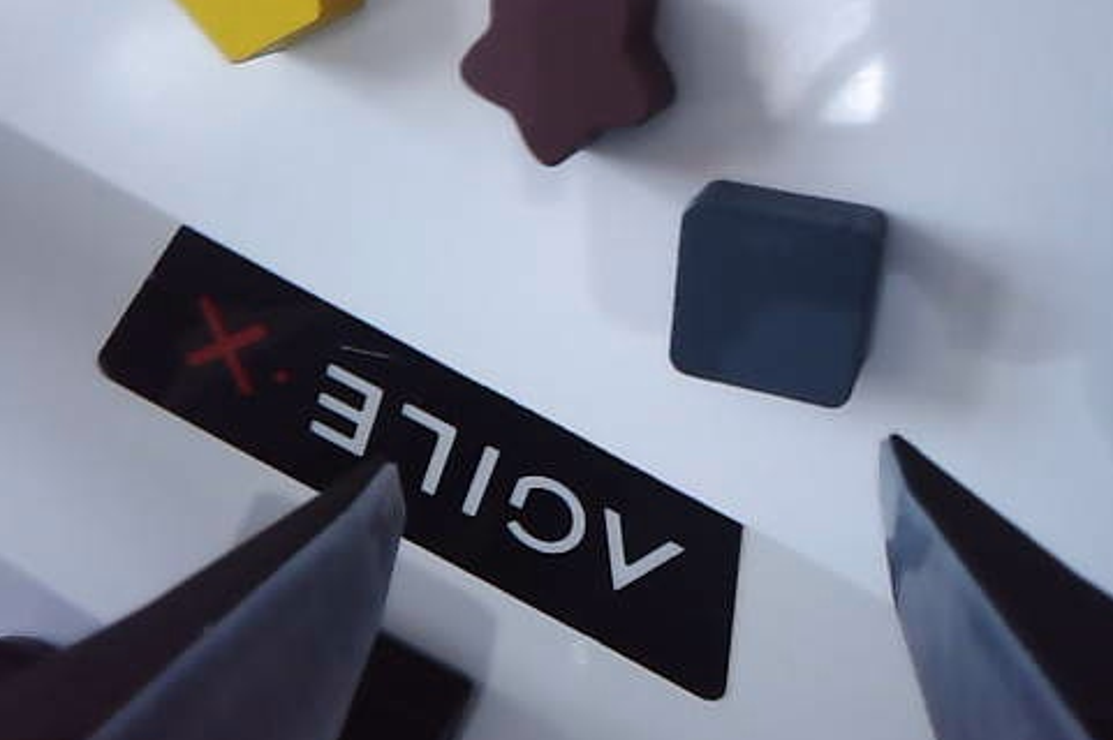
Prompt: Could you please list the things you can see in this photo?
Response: There are yellow, dark maroon and dark blue-grey blocks, a black label with lettering, and two gripper fingers on a white surface.

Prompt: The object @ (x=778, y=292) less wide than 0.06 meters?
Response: yes

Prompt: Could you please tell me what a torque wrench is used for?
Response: A torque wrench is used to tighten bolts or nuts to a specific torque.

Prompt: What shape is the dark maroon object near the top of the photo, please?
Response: A star with rounded points

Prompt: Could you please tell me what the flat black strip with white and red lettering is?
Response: It is a label or sticker with a brand-style name, seen upside down on the white surface.

